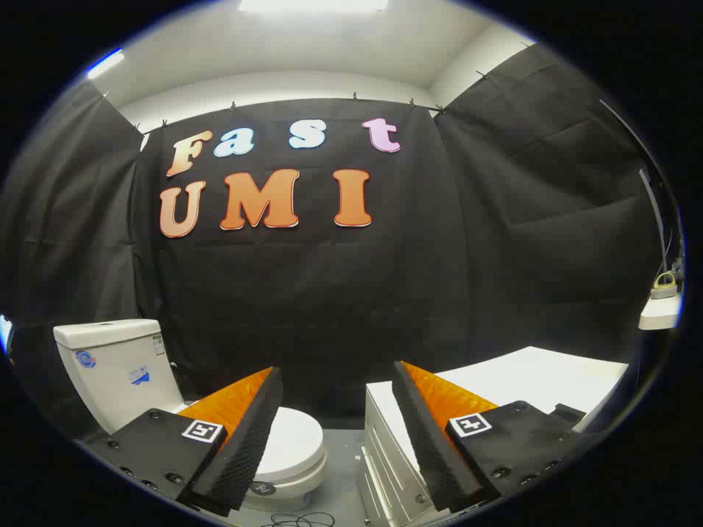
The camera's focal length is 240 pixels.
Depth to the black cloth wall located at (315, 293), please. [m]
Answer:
It's about 1.11 m away.
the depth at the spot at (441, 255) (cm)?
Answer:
It's roughly 113 cm from the lens.
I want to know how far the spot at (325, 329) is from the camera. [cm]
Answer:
Roughly 110 cm from the viewpoint.
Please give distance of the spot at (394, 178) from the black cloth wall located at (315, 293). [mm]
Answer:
roughly 784 mm
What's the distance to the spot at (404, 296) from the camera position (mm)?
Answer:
1118 mm, roughly.
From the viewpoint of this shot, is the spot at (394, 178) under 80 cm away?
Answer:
nope
